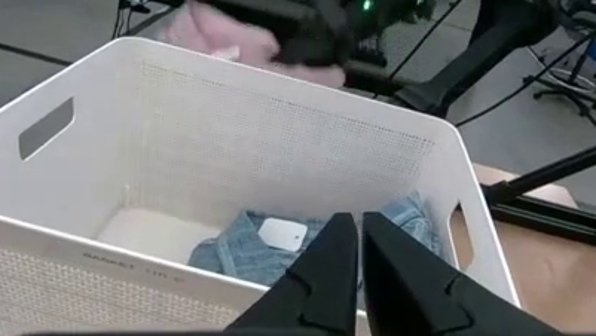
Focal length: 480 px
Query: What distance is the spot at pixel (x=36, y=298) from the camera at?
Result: It's roughly 12.3 inches from the lens.
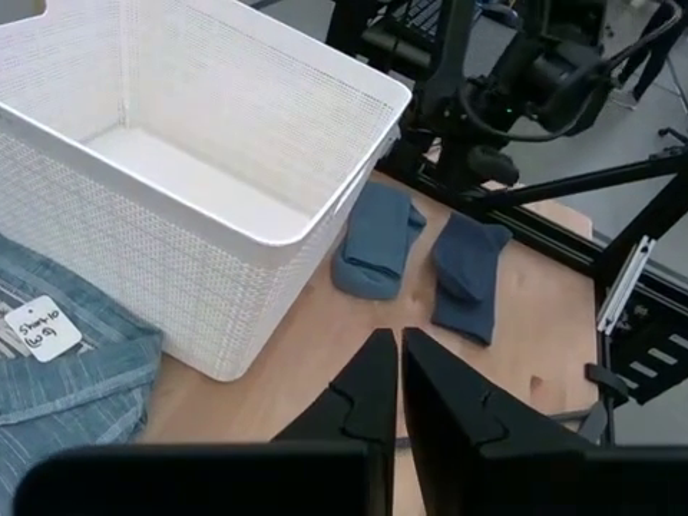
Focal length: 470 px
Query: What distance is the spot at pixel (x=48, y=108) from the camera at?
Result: It's roughly 20.1 inches from the lens.
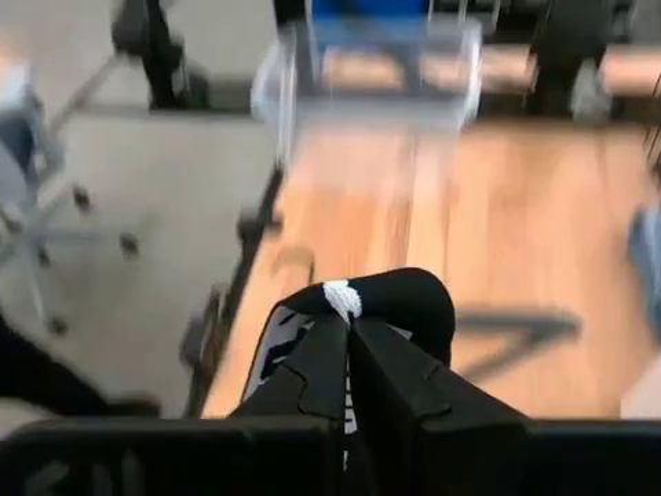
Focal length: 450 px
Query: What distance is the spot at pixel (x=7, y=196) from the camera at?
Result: It's roughly 47.2 inches from the lens.
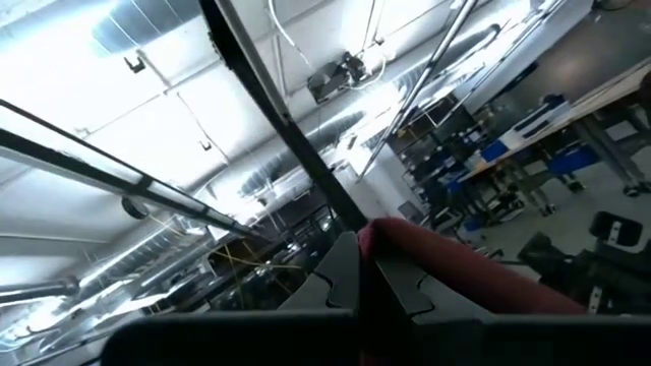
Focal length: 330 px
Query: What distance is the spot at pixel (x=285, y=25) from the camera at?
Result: It's roughly 107.0 inches from the lens.
